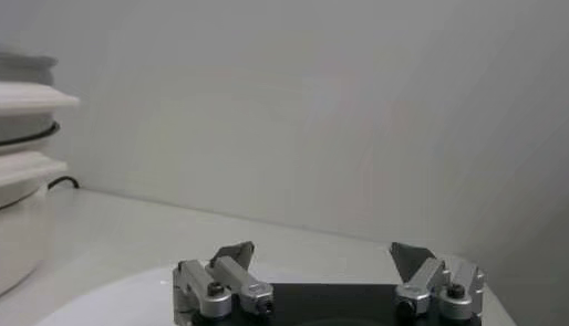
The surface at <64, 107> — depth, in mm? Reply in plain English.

The surface at <64, 107> lies at roughly 327 mm from the camera.

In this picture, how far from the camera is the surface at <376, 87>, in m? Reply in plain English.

The depth of the surface at <376, 87> is 0.531 m.

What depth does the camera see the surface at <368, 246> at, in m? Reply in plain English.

The camera is separated from the surface at <368, 246> by 0.558 m.

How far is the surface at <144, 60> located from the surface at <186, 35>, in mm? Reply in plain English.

Measured point to point, the surface at <144, 60> and the surface at <186, 35> are 81 mm apart.

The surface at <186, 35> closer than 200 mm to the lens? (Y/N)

N

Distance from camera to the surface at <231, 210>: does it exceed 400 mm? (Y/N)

Y

